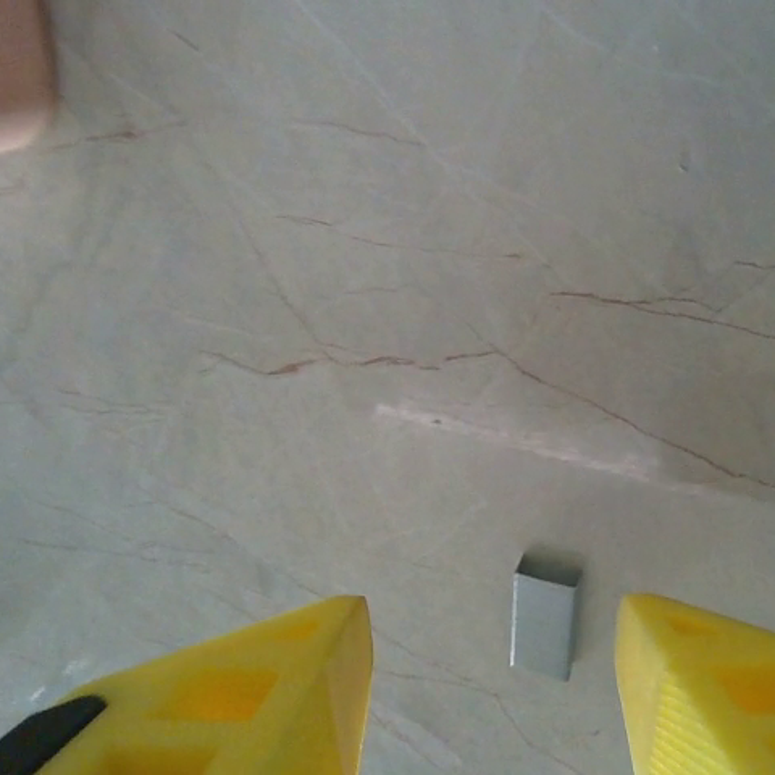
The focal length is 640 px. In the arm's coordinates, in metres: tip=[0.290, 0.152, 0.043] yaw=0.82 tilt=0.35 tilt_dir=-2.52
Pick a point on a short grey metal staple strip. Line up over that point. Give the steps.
Short grey metal staple strip: at (544, 619)
Going straight down, the gripper lands at: (546, 510)
Error right in the picture ≈ 0.000 m
Error up in the picture ≈ -0.027 m
Picture right, in the arm's axes = (cos(yaw), sin(yaw)) = (cos(0.82), sin(0.82)) = (0.682, 0.731)
Picture up, in the arm's axes = (-sin(yaw), cos(yaw)) = (-0.731, 0.682)
Move = error right × picture right + error up × picture up = 0.000 × (0.682, 0.731) + (-0.027) × (-0.731, 0.682) = (0.020, -0.018) m
Goal = tip + move = (0.290, 0.152) + (0.020, -0.018) = (0.310, 0.134) m
Distance to move = √(0.020² + (-0.018)²) = 0.027 m
Lined up before moving (within 0.02 m)? 0.027 ≥ 0.02, so no
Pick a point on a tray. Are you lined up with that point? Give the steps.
Tray: at (4, 73)
Going straight down, the gripper lands at: (546, 510)
Error right in the picture ≈ -0.096 m
Error up in the picture ≈ 0.078 m
Picture right, in the arm's axes = (cos(yaw), sin(yaw)) = (cos(0.82), sin(0.82)) = (0.682, 0.731)
Picture up, in the arm's axes = (-sin(yaw), cos(yaw)) = (-0.731, 0.682)
Move = error right × picture right + error up × picture up = -0.096 × (0.682, 0.731) + 0.078 × (-0.731, 0.682) = (-0.122, -0.017) m
Goal = tip + move = (0.290, 0.152) + (-0.122, -0.017) = (0.168, 0.135) m
Distance to move = √((-0.122)² + (-0.017)²) = 0.123 m
Lined up (within 0.02 m)? 0.123 ≥ 0.02, so no
